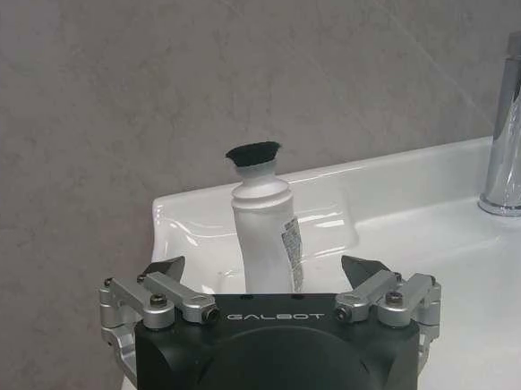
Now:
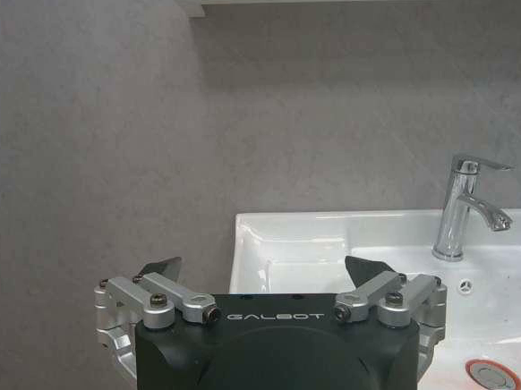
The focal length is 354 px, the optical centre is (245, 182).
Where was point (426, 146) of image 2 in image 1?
[449, 37]
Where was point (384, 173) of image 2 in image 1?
[388, 93]
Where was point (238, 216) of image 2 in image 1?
[157, 201]
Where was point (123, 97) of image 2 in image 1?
out of view
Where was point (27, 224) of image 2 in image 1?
out of view
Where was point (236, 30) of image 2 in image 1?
out of view
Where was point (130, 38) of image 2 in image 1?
out of view
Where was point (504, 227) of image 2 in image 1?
out of view
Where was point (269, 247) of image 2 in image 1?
[217, 245]
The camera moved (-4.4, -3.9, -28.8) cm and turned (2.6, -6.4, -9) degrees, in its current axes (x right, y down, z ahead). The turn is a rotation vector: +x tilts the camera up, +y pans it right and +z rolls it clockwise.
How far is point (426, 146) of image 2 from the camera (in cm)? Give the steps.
In image 1: (449, 37)
Lens distortion: small
Without the rotation = (449, 37) rotated by (-2.6, 6.4, 9) degrees = (522, 84)
Shift in x = 522 − 426 = 96 px
Pixels from centre = 522 − 245 = 277 px
Depth = (focal length × move right − pixels from centre × move ahead) ÷ shift = (354 × (-4.4) − 277 × (-28.8)) ÷ 96 = (-1557.6 − (-7977.6)) ÷ 96 = 6420 ÷ 96 = 66.9 cm
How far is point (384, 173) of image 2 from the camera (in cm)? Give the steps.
In image 1: (388, 93)
Lens distortion: small
Without the rotation = (388, 93) rotated by (-2.6, 6.4, 9) degrees = (446, 133)
Shift in x = 446 − 384 = 62 px
Pixels from centre = 446 − 245 = 201 px
Depth = (focal length × move right − pixels from centre × move ahead) ÷ shift = (354 × (-4.4) − 201 × (-28.8)) ÷ 62 = (-1557.6 − (-5788.8)) ÷ 62 = 4231.2 ÷ 62 = 68.2 cm
